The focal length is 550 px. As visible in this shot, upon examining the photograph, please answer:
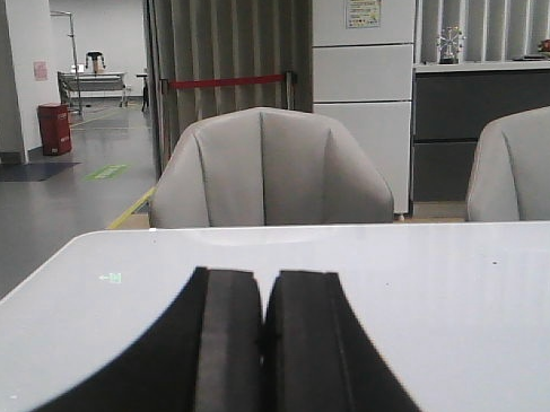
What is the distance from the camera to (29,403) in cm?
47.3

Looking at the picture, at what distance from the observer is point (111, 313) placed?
636mm

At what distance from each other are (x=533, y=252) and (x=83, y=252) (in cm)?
64.9

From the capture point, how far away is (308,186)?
3.872 feet

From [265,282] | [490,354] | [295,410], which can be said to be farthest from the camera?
[265,282]

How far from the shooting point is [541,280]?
0.684 meters

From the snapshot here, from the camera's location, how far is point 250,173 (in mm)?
1197

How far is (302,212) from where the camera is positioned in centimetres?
118.7

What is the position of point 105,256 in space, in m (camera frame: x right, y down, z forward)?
(-0.248, 0.074, 0.812)

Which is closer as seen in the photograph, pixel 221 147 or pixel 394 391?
pixel 394 391

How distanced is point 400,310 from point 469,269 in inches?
6.43

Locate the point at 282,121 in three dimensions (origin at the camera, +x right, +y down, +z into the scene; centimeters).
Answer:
(1.7, -18.5, 119.8)

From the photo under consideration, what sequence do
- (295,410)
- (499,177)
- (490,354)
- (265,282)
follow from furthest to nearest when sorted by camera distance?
(499,177), (265,282), (490,354), (295,410)

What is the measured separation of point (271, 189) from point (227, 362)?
1.119m

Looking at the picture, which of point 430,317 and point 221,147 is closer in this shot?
point 430,317

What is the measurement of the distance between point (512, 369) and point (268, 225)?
2.473 feet

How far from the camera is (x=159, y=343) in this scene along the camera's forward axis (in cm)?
8.8

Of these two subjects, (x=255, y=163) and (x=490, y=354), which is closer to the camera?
(x=490, y=354)

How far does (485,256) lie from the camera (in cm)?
77.1

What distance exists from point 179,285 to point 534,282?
17.15 inches

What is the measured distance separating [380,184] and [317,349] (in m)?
1.039

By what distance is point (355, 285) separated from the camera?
687mm

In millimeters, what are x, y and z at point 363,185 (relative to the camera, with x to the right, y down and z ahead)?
(177, -41, 1113)
